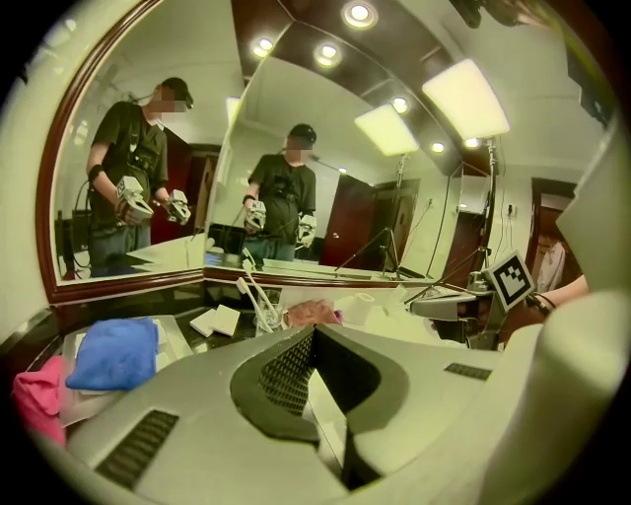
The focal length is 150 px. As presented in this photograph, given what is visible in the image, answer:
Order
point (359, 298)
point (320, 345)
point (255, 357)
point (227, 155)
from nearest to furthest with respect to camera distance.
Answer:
point (255, 357) → point (320, 345) → point (359, 298) → point (227, 155)

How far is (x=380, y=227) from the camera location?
2.08 m

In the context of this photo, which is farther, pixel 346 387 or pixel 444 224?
pixel 444 224

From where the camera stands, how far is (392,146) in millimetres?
874

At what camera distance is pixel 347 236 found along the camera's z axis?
210.2cm

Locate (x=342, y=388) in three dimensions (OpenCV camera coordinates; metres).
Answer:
(0.018, 0.082, 0.069)

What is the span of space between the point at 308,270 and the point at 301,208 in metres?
0.45

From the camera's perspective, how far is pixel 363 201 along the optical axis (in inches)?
82.98

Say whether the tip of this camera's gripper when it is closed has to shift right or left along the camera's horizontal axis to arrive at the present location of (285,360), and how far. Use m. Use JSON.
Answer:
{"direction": "left", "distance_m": 0.022}

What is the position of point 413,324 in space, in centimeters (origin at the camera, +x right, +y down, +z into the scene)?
(45.4, 33.1, 54.6)

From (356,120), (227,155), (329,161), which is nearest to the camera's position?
(356,120)

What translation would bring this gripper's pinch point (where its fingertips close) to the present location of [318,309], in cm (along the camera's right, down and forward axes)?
(1.6, 13.9, 36.0)

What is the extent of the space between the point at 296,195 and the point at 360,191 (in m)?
1.43

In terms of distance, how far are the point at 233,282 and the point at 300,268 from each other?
650 mm

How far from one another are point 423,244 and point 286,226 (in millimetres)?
1416

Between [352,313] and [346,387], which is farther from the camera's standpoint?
[352,313]

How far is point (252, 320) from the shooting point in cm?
39.8

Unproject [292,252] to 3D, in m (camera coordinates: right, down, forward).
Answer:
(-0.146, 0.016, 1.106)

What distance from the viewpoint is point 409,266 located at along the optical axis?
1.48m

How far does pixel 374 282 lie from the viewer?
616mm

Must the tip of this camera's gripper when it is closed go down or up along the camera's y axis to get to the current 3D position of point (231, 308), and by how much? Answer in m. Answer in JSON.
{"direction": "down", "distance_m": 0.124}

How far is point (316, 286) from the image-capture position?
504mm

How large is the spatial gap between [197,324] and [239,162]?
5.759ft

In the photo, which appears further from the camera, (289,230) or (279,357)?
(289,230)

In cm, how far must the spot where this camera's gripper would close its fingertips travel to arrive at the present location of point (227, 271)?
36.8

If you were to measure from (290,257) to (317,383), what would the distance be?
90.2 centimetres

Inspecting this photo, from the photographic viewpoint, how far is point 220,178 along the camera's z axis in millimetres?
1109
